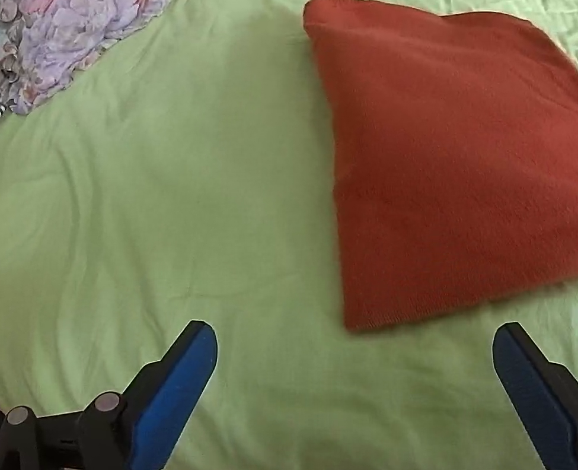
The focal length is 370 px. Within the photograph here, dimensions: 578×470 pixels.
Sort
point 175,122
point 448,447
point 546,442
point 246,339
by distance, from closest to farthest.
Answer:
point 546,442
point 448,447
point 246,339
point 175,122

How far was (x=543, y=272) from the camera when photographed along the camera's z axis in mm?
150

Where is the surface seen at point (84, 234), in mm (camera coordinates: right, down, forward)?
(-151, 1, 238)

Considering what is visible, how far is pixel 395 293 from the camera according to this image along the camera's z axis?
16.6cm

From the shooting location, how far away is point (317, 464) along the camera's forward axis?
0.486 feet

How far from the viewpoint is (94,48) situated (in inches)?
17.62

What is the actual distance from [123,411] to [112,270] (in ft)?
0.54

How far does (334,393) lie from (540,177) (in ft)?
0.52

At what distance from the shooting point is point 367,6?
1.034 ft

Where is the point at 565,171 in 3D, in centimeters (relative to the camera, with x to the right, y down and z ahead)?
(16.1, -3.7, 16.7)

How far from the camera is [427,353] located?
158mm

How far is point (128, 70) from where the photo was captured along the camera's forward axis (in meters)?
0.39

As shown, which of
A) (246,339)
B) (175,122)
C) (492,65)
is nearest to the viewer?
(246,339)

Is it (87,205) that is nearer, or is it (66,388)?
(66,388)

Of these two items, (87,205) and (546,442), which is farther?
(87,205)

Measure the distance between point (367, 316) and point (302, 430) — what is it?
0.06 metres

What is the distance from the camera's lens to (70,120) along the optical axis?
1.130 feet

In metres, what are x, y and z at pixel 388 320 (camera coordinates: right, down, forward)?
(0.046, 0.040, 0.164)

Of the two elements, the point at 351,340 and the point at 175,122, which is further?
the point at 175,122

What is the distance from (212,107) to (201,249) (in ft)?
0.49

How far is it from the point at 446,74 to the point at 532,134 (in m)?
0.08

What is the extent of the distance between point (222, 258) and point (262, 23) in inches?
13.04

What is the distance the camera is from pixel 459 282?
158mm
